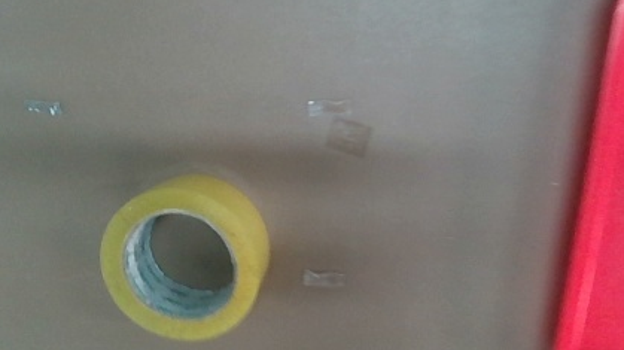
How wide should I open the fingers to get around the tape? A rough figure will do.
0.11 m
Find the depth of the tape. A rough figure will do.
0.41 m
